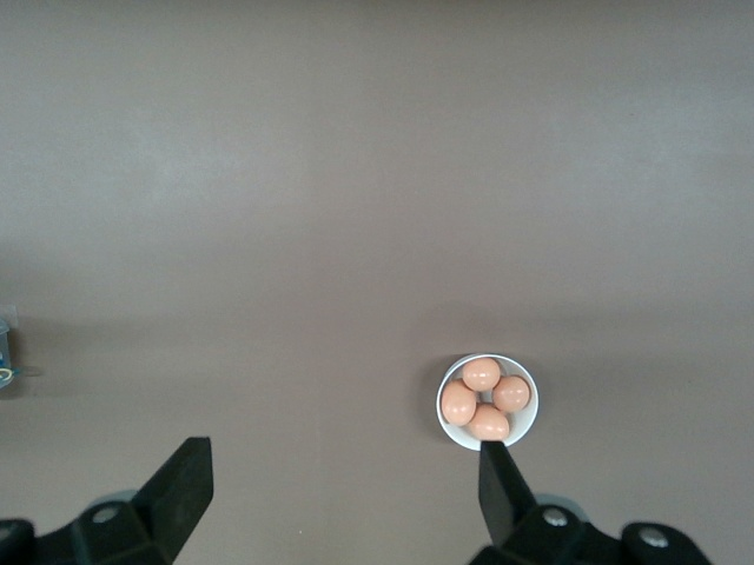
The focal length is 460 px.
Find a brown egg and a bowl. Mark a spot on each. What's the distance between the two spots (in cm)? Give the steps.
Brown egg: at (488, 426), depth ≈ 52.0 cm
Bowl: at (522, 418), depth ≈ 53.4 cm
Gap in the image plane ≈ 4.4 cm
Depth gap = 53.4 - 52.0 = 1.4 cm
Distance = √(gap in the image plane² + depth gap²) = √(4.4² + 1.4²) = 4.6 cm
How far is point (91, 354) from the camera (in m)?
0.572
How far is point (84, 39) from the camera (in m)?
0.517
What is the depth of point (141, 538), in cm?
10.2
